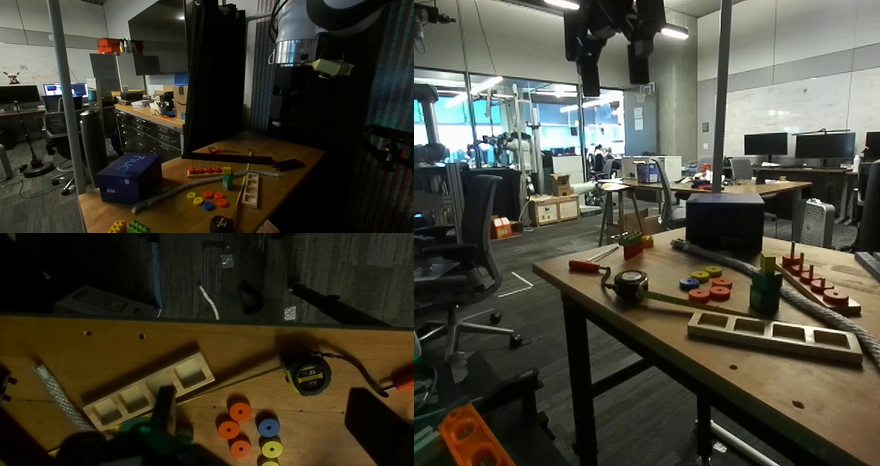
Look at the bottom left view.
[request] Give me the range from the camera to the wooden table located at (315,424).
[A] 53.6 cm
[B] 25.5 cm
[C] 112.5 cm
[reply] A
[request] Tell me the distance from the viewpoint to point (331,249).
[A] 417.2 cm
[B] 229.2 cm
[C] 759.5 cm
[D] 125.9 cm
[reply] D
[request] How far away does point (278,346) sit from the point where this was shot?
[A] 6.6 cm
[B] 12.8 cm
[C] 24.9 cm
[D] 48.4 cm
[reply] D
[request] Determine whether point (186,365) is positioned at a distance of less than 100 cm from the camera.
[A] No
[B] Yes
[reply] B
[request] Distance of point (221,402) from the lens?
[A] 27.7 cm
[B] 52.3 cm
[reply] B
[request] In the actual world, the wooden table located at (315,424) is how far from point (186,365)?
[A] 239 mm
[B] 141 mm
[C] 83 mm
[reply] A
